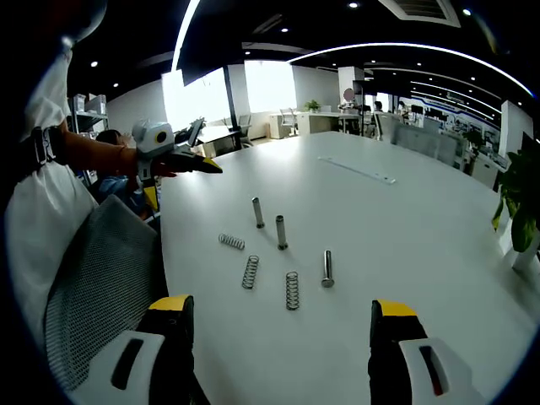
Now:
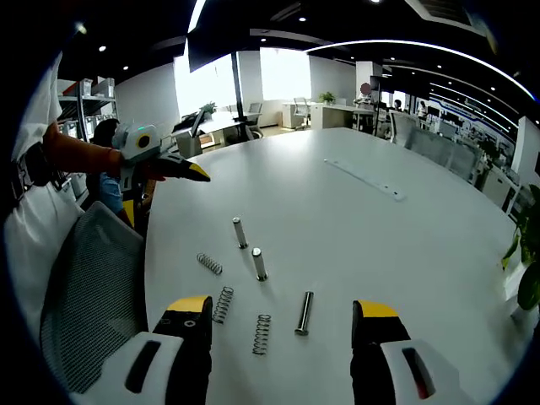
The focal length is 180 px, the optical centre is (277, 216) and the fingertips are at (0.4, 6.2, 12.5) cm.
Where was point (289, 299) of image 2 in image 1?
[310, 261]
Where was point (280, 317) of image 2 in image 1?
[304, 276]
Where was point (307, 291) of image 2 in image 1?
[325, 250]
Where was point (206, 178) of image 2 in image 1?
[218, 170]
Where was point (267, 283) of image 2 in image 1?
[287, 251]
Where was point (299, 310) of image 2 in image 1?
[322, 264]
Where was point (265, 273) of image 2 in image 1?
[285, 242]
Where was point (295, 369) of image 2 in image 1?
[328, 316]
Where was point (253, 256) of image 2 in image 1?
[276, 223]
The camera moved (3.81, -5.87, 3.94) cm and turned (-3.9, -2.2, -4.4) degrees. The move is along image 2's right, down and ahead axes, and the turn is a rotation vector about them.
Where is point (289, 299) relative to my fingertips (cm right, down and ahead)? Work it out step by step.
Same point in image 1: (310, 261)
Lens distortion: too large to triangulate
Depth by eye ≈ 21.9 cm
Right of the camera ≈ 1.7 cm
Down from the camera ≈ 11.1 cm
From the fingertips = (right, down, depth) - fingertips = (1.7, 11.1, 21.9) - (0.4, 6.2, 12.5) = (1.3, 4.9, 9.4) cm
Between the fingers? no
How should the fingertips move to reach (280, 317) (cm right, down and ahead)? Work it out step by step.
Same point in image 1: (304, 276)
Lens distortion: too large to triangulate
Depth by eye ≈ 19.9 cm
Right of the camera ≈ 0.4 cm
Down from the camera ≈ 12.7 cm
From the fingertips = (right, down, depth) - fingertips = (0.4, 12.7, 19.9) - (0.4, 6.2, 12.5) = (0.0, 6.5, 7.4) cm
Between the fingers? no
